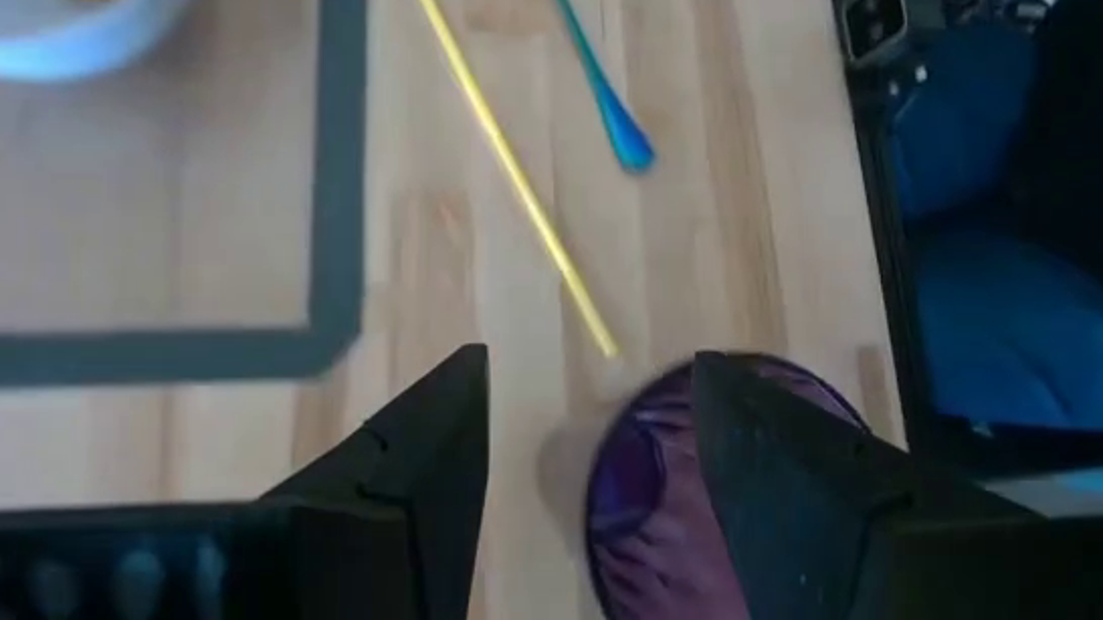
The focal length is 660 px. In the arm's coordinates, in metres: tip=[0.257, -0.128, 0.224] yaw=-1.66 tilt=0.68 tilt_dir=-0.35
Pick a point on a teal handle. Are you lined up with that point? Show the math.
Teal handle: pixel (635, 152)
Where the gripper would land if it went straight down: (466, 435)
Error right in the image ~ 0.085 m
Error up in the image ~ 0.151 m
Image right, in the arm's axes = (cos(yaw), sin(yaw)) = (cos(-1.66), sin(-1.66)) = (-0.089, -0.996)
Image up, in the arm's axes = (-sin(yaw), cos(yaw)) = (0.996, -0.089)
Move = error right * image right + error up * image up = 0.085 * (-0.089, -0.996) + 0.151 * (0.996, -0.089) = (0.143, -0.098) m
Goal = tip + move = (0.257, -0.128) + (0.143, -0.098) = (0.400, -0.226) m
Distance to move = sqrt(0.143**2 + (-0.098)**2) = 0.173 m
Lined up (within 0.02 m)? 0.173 >= 0.02, so no
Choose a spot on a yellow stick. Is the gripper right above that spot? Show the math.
Yellow stick: pixel (463, 73)
Where the gripper would land if it went straight down: (466, 435)
Error right in the image ~ -0.010 m
Error up in the image ~ 0.189 m
Image right, in the arm's axes = (cos(yaw), sin(yaw)) = (cos(-1.66), sin(-1.66)) = (-0.089, -0.996)
Image up, in the arm's axes = (-sin(yaw), cos(yaw)) = (0.996, -0.089)
Move = error right * image right + error up * image up = -0.010 * (-0.089, -0.996) + 0.189 * (0.996, -0.089) = (0.189, -0.007) m
Goal = tip + move = (0.257, -0.128) + (0.189, -0.007) = (0.446, -0.135) m
Distance to move = sqrt(0.189**2 + (-0.007)**2) = 0.189 m
Lined up (within 0.02 m)? 0.189 >= 0.02, so no
